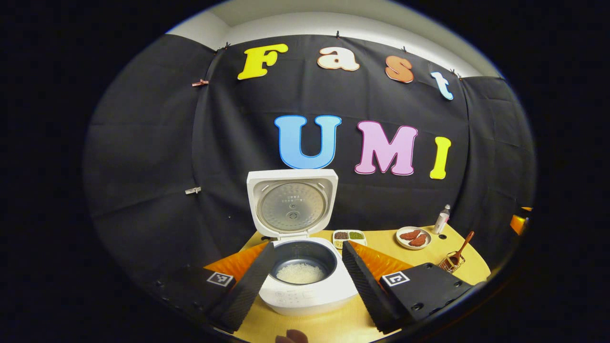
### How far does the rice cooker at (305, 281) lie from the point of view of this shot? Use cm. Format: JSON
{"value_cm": 37.2}

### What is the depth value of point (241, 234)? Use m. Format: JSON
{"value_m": 0.883}

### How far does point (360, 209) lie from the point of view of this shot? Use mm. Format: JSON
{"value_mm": 791}

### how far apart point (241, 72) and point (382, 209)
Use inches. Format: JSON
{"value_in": 48.3}

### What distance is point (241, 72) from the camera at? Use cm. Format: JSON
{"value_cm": 63.9}

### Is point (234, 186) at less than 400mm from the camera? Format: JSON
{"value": false}

